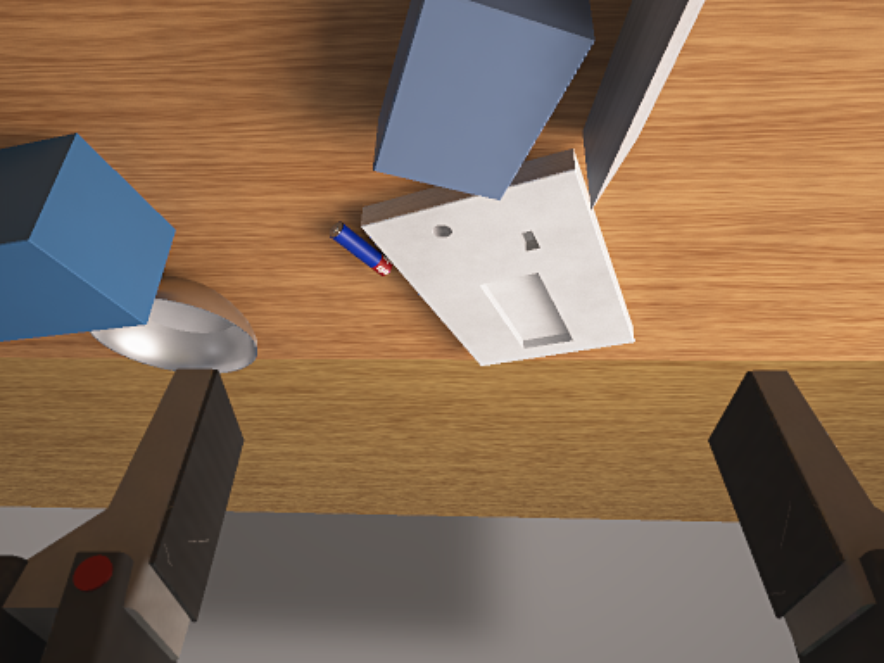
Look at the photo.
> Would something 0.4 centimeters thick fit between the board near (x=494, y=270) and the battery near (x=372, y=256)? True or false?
True
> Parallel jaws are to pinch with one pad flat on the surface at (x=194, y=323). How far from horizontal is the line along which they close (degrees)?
89
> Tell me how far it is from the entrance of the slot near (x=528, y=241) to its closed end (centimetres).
0.7
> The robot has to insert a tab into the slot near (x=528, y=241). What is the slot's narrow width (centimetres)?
0.8
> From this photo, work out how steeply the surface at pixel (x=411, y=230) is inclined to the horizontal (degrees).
0
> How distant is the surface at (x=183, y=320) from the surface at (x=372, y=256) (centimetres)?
16.3
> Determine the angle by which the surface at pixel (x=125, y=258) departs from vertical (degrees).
0
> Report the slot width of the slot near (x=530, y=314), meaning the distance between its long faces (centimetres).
3.6
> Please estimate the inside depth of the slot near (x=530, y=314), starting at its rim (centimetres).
0.7
